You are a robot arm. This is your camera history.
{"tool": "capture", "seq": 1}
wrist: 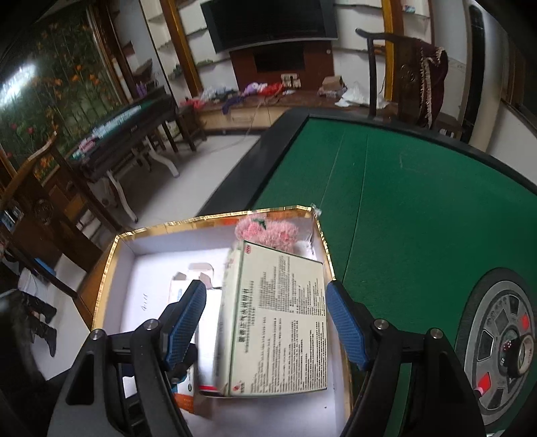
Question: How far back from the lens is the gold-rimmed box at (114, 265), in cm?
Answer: 19.1 cm

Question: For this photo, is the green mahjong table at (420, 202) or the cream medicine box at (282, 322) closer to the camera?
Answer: the cream medicine box

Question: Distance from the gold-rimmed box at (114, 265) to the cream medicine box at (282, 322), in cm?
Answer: 20.0 cm

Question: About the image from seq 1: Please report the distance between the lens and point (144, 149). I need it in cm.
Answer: 150.6 cm

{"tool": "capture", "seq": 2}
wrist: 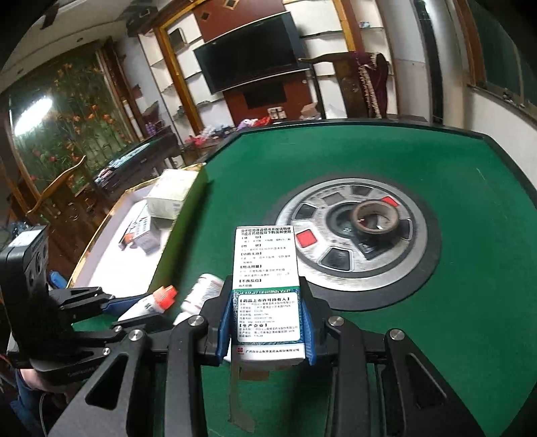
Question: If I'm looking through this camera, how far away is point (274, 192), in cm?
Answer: 34.0 cm

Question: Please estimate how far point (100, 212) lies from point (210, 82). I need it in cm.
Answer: 201.0 cm

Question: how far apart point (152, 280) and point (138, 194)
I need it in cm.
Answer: 34.3 cm

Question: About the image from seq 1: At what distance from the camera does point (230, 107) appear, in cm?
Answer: 180.9 cm

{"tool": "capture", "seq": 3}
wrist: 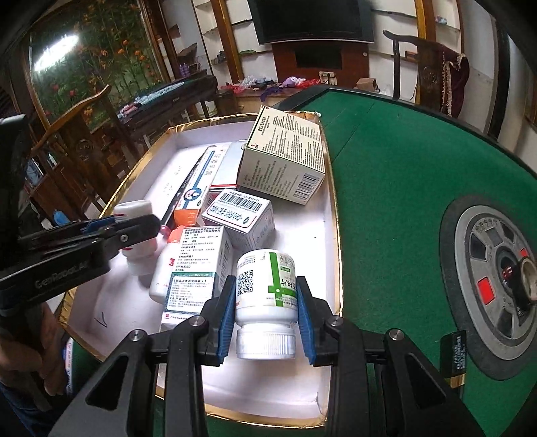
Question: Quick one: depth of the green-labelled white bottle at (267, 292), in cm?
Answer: 9.6 cm

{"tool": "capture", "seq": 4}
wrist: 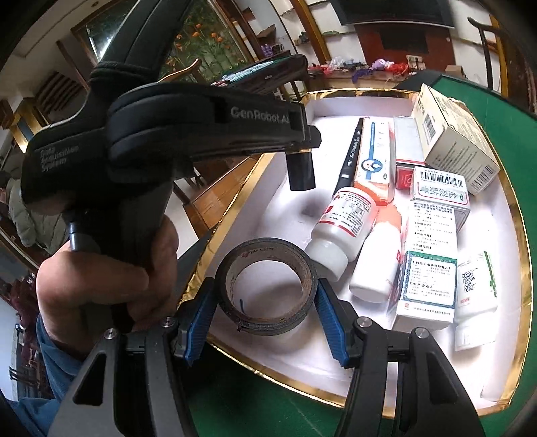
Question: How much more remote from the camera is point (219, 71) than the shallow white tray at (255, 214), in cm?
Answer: 207.0 cm

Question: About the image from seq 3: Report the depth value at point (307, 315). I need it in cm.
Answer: 8.5 cm

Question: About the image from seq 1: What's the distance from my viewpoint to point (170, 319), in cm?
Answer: 7.6 cm

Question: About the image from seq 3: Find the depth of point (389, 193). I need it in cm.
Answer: 19.7 cm

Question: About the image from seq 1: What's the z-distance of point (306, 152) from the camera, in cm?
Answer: 33.5 cm

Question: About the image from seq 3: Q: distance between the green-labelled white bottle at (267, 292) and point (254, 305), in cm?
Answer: 0.9 cm

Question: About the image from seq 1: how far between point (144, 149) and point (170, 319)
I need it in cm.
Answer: 190.5 cm

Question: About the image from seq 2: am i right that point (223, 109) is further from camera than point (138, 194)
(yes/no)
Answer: yes

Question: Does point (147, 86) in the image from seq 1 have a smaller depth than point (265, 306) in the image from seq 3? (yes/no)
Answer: no

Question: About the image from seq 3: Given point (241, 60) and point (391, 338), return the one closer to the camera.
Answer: point (391, 338)

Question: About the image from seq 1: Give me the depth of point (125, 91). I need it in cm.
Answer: 195.7 cm

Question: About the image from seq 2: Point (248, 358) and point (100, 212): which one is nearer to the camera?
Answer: point (248, 358)

